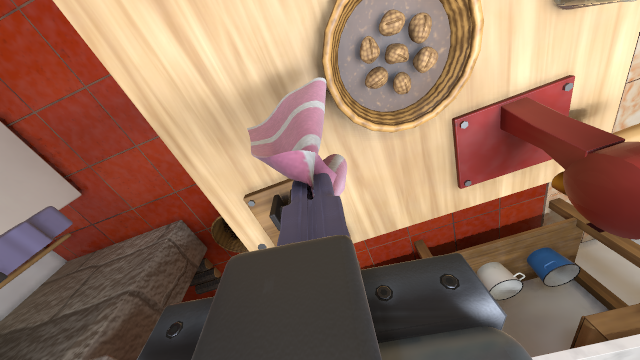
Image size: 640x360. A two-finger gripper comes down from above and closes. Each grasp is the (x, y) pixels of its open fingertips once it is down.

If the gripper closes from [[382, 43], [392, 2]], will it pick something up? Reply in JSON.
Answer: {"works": true}

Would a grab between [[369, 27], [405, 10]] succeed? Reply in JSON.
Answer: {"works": true}

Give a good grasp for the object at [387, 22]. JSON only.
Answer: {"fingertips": [[377, 12], [400, 34]]}

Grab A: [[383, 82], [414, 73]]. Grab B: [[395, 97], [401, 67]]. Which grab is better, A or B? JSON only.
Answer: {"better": "B", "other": "blocked"}

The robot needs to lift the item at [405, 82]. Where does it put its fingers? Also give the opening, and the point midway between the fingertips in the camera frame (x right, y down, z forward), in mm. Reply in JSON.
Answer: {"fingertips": [[396, 97], [401, 67]], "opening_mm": 44, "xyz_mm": [127, -156, 368]}

